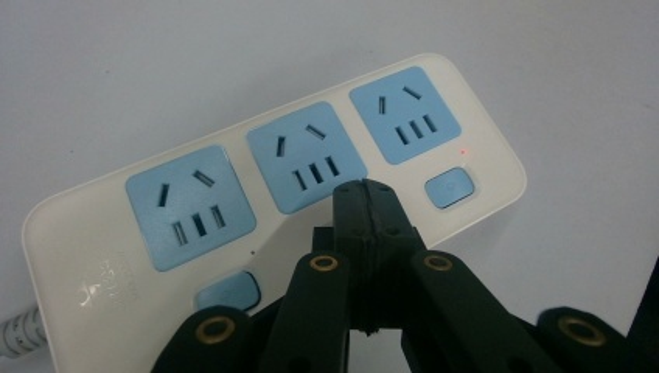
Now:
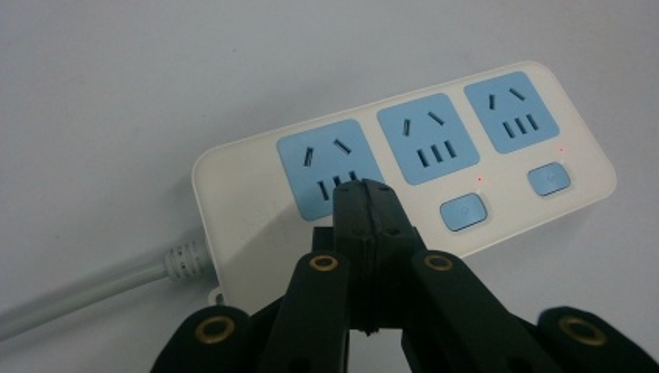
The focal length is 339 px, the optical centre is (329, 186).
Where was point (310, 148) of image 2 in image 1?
[165, 185]
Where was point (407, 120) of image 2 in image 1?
[282, 138]
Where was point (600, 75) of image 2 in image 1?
[522, 57]
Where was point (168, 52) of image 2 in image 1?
[30, 82]
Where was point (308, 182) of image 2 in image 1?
[162, 225]
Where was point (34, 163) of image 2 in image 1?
out of view
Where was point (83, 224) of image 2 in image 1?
out of view
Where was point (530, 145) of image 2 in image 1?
[427, 150]
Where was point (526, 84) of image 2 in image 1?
[422, 80]
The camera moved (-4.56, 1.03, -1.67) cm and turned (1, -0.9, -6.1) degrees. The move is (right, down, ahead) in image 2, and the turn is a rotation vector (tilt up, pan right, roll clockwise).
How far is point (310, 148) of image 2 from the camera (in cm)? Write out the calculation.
In image 1: (165, 185)
Lens distortion: small
With the camera's turn undone = (165, 185) rotated by (-1, 0.9, 6.1) degrees = (172, 174)
Disparity in x = 172 − 310 = -138 px
Pixels from centre = 172 − 329 = -157 px
Depth = (focal length × move right − pixels from centre × move ahead) ÷ disparity = (339 × (-4.56) − (-157) × (-1.67)) ÷ (-138) = (-1545.84 − 262.19) ÷ (-138) = -1808.03 ÷ (-138) = 13.1 cm
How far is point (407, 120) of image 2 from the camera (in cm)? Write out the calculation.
In image 1: (282, 138)
Lens distortion: small
With the camera's turn undone = (282, 138) rotated by (-1, 0.9, 6.1) degrees = (293, 140)
Disparity in x = 293 − 407 = -114 px
Pixels from centre = 293 − 329 = -36 px
Depth = (focal length × move right − pixels from centre × move ahead) ÷ disparity = (339 × (-4.56) − (-36) × (-1.67)) ÷ (-114) = (-1545.84 − 60.12) ÷ (-114) = -1605.96 ÷ (-114) = 14.1 cm
